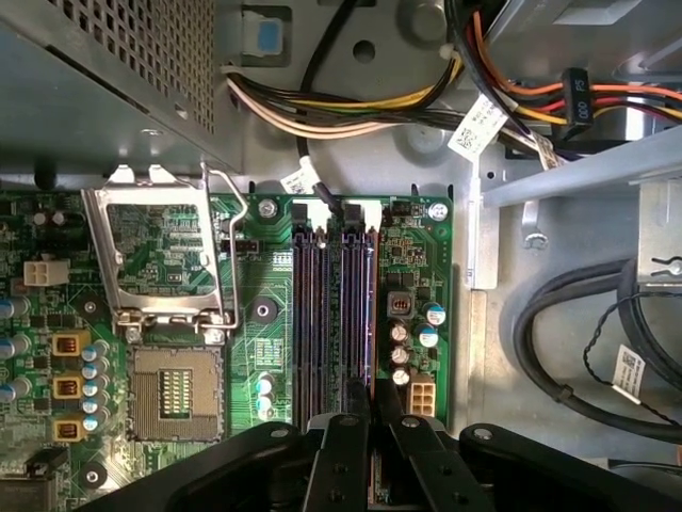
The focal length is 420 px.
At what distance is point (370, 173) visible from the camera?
0.19 metres

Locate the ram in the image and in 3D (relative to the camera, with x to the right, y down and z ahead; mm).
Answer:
(372, 309), at (12, 19, 166)

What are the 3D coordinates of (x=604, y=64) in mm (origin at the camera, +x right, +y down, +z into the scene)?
(96, -72, 152)

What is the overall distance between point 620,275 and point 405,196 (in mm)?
95

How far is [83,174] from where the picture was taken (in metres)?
0.18

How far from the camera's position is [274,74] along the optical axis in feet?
0.61

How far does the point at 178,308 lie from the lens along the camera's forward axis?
0.17 m

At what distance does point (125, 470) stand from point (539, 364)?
19.2 cm

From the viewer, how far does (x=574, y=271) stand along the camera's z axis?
188 millimetres

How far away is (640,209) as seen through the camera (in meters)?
0.14

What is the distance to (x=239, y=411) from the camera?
18.3 centimetres

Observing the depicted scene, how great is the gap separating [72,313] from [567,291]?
0.21 metres

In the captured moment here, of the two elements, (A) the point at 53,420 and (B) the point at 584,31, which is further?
(A) the point at 53,420

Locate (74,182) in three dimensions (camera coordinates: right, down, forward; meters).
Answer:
(-0.119, -0.035, 0.185)

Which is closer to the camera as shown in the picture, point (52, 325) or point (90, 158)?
point (90, 158)

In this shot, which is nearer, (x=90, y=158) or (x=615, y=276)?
(x=90, y=158)

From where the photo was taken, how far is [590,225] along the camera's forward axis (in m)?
0.19

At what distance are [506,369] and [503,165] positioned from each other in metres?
0.09
